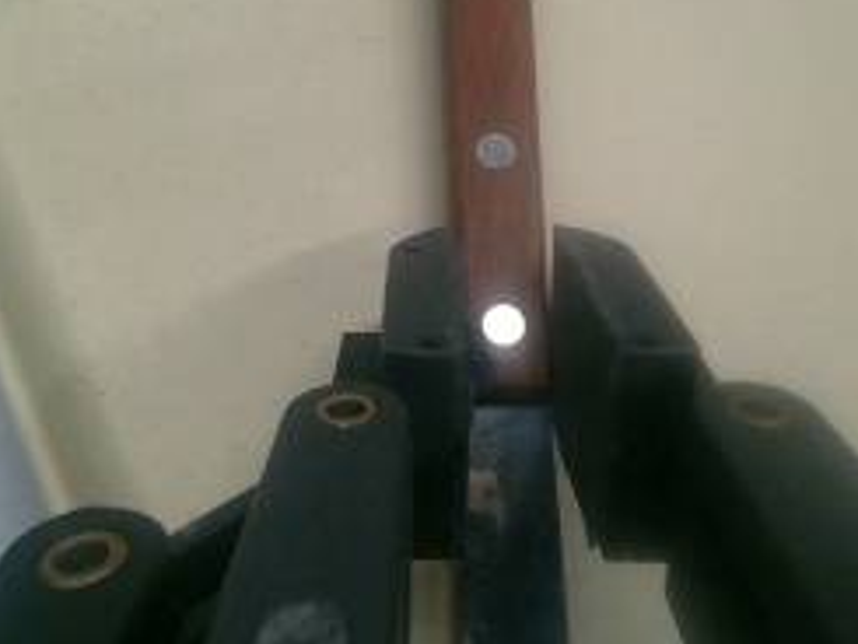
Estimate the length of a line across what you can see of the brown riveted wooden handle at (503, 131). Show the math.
True size ≈ 1.2 cm
Opposite edges: (448, 135), (536, 129)
Size in the image = √((536 - 448)² + (135 - 129)²) = 88 px
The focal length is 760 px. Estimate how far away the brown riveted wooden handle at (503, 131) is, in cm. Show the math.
Distance = focal length · true size / size in the image = 760 · 1.2 / 88 = 10.4 cm
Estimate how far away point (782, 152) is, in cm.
14.6
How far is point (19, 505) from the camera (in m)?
0.096
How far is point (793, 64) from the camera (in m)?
0.155
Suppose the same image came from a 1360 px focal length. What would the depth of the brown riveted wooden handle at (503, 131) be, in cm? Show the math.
Distance = focal length · true size / size in the image = 1360 · 1.2 / 88 = 18.5 cm
